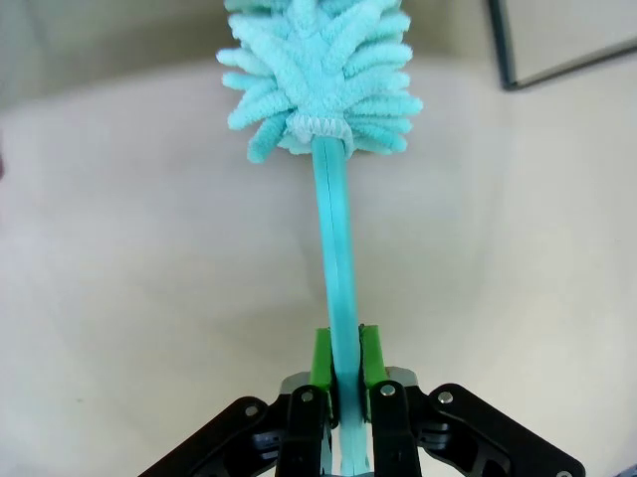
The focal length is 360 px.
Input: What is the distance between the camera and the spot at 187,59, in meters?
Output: 0.179 m
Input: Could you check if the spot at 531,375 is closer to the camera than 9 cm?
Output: No
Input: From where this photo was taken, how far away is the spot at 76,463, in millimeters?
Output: 234 mm
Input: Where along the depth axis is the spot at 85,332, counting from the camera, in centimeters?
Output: 20.8 cm
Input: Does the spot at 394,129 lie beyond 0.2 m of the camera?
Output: No
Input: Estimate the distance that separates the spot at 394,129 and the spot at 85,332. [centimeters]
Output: 23.3 cm
